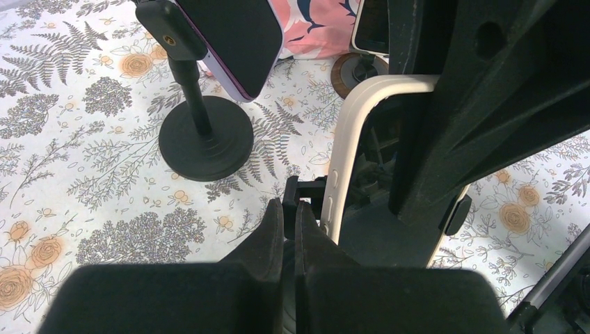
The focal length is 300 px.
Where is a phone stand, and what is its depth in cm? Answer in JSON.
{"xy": [205, 139], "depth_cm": 34.9}
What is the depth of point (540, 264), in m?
0.35
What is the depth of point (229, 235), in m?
0.33
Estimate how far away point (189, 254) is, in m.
0.32
